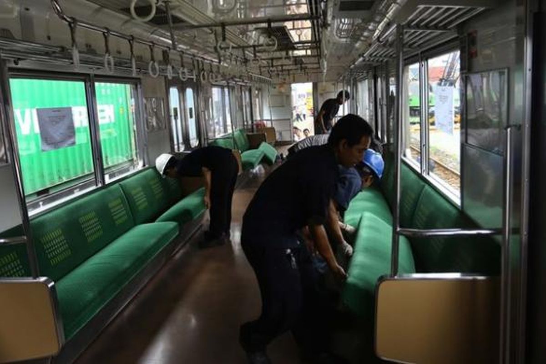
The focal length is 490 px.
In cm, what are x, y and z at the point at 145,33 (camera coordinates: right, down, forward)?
(-140, -163, 543)

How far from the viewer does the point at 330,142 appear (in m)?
2.50

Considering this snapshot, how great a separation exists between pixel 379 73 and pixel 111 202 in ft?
15.6

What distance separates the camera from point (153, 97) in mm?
6320

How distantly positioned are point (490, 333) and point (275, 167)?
965 centimetres

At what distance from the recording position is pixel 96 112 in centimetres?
479

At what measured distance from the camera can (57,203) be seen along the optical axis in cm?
405

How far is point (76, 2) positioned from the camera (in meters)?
4.11

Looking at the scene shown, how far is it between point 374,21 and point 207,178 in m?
2.30

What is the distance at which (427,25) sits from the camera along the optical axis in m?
2.87

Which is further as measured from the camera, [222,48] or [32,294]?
[222,48]

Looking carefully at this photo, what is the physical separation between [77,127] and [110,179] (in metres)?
0.80

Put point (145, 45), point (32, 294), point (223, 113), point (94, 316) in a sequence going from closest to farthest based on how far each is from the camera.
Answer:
point (32, 294), point (94, 316), point (145, 45), point (223, 113)

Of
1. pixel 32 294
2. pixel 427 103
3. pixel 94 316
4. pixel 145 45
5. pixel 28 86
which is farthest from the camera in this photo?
pixel 145 45

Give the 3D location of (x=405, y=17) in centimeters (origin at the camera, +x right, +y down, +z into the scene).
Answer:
(59, -73, 219)

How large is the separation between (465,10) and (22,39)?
2896mm

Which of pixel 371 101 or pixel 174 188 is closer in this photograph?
pixel 174 188

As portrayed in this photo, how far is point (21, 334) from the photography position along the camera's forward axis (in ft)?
8.21

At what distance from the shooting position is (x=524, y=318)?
2064 millimetres

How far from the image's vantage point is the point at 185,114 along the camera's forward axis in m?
7.88

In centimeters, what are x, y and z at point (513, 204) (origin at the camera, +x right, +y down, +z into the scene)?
(100, 9, 206)

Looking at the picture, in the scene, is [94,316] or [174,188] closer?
[94,316]

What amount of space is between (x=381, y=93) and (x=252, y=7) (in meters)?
3.84
